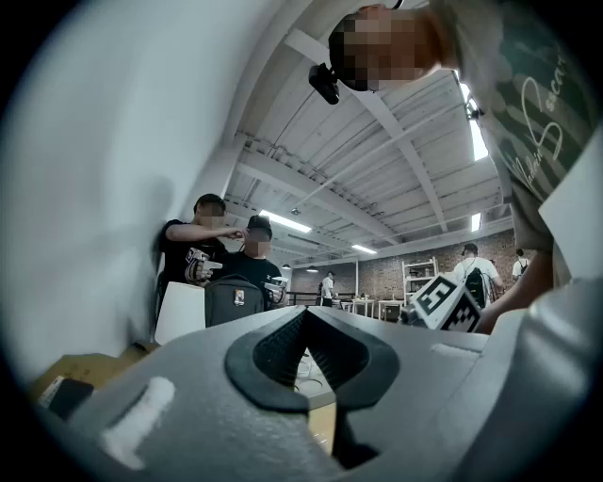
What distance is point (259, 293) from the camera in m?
0.651

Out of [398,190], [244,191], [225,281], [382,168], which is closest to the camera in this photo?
[225,281]

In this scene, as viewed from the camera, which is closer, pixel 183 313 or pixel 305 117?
pixel 183 313

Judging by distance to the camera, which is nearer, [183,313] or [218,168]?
[183,313]

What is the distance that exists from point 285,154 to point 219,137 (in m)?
1.071

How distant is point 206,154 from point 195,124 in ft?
1.898

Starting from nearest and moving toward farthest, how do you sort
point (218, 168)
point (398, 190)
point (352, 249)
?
1. point (218, 168)
2. point (398, 190)
3. point (352, 249)

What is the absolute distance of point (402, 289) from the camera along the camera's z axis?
4.195 m

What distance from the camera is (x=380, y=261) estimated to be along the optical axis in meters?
4.873

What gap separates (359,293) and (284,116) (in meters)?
5.691

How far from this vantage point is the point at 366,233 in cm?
454.5

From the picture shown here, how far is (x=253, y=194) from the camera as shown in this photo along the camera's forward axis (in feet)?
10.379

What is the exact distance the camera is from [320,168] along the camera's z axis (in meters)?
2.238

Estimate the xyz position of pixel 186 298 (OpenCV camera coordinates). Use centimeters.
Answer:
(-31.5, 16.1, 30.7)

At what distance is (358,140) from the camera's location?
1.654 meters

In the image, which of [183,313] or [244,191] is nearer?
[183,313]

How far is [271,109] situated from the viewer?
1333 mm

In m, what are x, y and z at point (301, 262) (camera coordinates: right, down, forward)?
(-0.007, 0.858, 5.395)

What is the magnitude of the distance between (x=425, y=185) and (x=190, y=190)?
3127 millimetres

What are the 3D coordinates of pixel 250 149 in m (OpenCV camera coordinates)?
(-0.797, -1.396, 1.896)

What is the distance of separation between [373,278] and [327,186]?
395.1 cm

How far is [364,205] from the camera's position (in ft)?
10.458

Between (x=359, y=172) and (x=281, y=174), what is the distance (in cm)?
134.5
